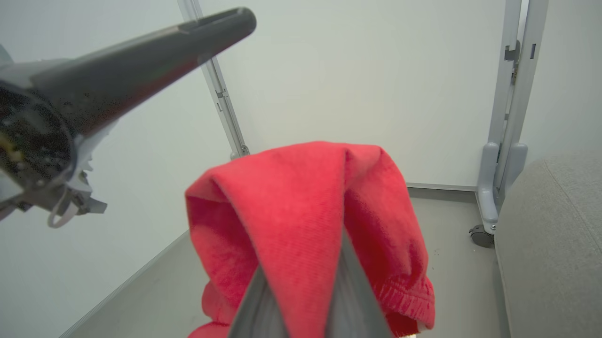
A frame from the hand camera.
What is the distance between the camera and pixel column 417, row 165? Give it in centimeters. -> Approx. 80.1 cm.
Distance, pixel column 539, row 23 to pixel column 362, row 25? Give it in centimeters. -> Approx. 42.4 cm.
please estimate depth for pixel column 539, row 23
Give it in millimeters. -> Approx. 504 mm.
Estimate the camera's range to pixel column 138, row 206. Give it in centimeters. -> Approx. 72.0 cm.
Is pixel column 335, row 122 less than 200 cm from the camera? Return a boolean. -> True
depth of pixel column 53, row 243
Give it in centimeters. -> Approx. 55.4 cm.
